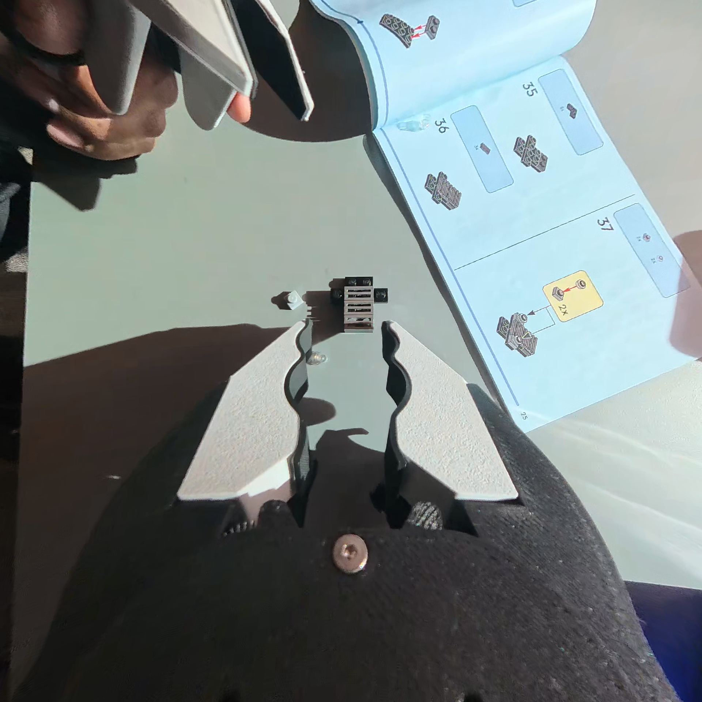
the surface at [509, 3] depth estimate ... 15.2 cm
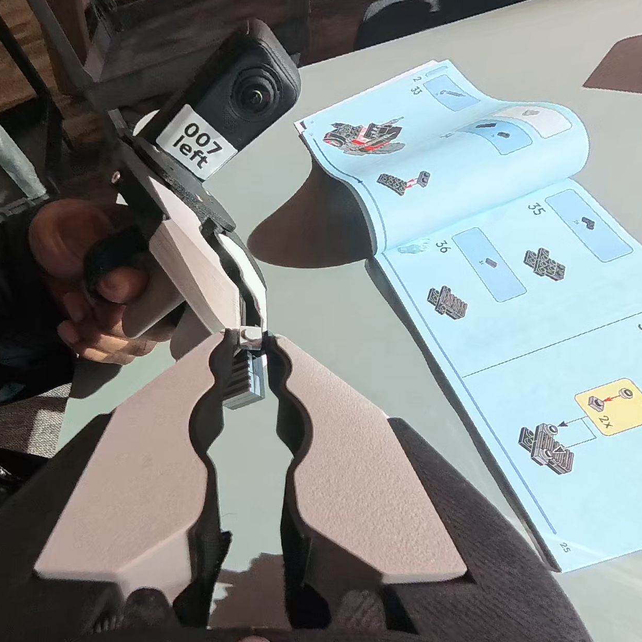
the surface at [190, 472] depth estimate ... 7.4 cm
